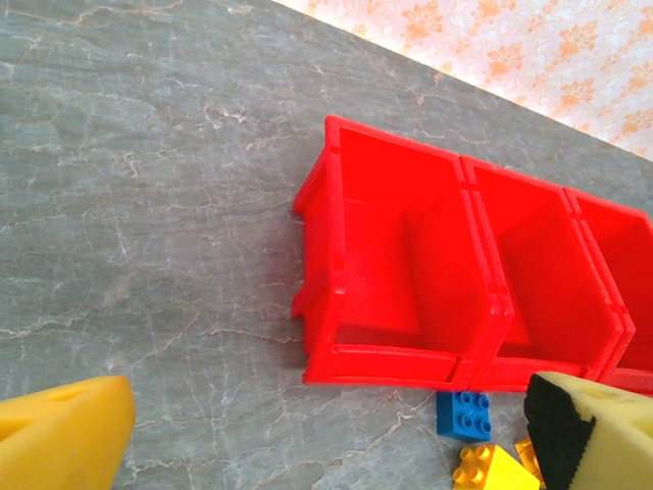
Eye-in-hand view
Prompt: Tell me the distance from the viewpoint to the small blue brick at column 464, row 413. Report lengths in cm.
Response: 28.3

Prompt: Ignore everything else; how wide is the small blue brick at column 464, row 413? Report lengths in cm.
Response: 3.7

